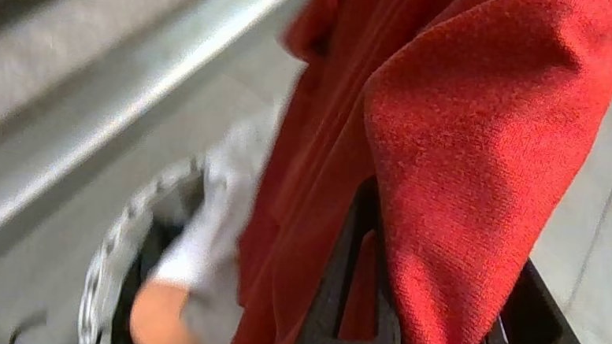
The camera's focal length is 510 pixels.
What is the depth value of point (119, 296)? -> 0.545m
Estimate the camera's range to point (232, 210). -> 0.559m
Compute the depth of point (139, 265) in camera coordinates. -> 0.582m
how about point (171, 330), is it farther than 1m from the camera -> No
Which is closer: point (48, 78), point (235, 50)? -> Point (48, 78)
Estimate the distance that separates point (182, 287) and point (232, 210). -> 0.094m
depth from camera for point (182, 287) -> 0.522m
